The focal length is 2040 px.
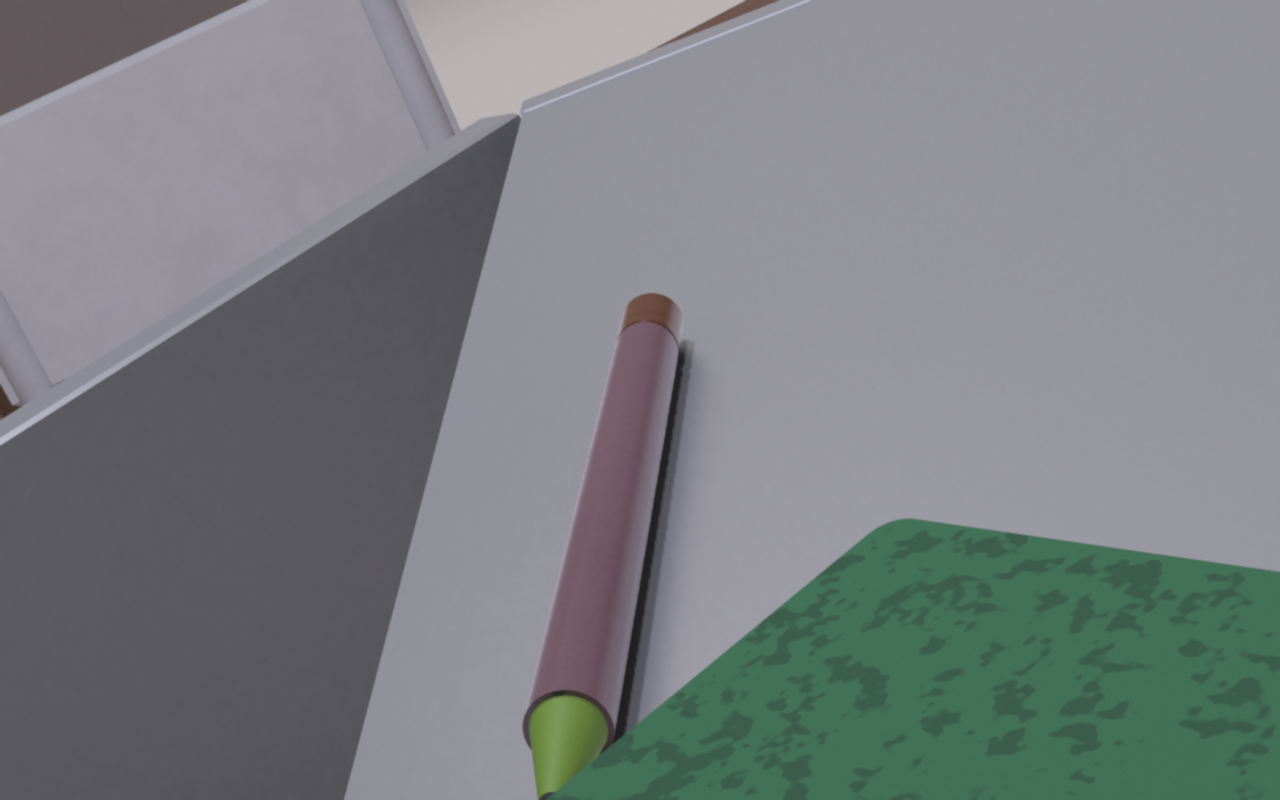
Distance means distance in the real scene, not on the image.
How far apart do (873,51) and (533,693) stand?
0.240 meters

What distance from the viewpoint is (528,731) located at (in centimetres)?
19.9

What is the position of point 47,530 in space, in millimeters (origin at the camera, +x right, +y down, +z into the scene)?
(-119, 26, 408)

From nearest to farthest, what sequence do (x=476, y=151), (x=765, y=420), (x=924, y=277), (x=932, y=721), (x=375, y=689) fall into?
(x=932, y=721) → (x=375, y=689) → (x=765, y=420) → (x=924, y=277) → (x=476, y=151)

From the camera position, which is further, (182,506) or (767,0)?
(767,0)

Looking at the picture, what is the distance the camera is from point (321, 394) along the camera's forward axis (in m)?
0.453

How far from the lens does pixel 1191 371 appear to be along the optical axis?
22.7 centimetres

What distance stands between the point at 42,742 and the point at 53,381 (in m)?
1.238

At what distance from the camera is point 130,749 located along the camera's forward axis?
42.0cm

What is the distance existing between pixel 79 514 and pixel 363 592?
7.3 cm

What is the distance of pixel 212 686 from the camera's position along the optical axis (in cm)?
43.3

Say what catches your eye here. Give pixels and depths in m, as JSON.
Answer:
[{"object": "pen", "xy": [604, 552], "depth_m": 0.223}]

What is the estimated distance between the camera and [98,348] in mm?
1603

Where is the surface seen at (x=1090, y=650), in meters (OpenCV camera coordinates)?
(0.031, 0.017, 0.138)

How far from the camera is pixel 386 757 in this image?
21.8cm

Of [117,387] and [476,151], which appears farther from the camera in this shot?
[476,151]

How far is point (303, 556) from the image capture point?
1.474 ft

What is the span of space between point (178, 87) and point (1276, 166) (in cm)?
140.7
